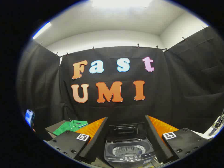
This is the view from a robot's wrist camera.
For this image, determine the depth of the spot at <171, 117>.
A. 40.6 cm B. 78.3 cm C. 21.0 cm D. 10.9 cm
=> B. 78.3 cm
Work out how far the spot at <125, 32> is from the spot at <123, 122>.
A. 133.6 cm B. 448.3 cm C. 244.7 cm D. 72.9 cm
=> C. 244.7 cm
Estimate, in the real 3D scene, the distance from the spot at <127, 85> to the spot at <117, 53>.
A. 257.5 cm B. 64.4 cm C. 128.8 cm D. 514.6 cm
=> B. 64.4 cm
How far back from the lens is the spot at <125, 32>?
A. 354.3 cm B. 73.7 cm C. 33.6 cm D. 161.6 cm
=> D. 161.6 cm
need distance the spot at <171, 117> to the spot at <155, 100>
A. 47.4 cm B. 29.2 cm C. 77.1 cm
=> A. 47.4 cm
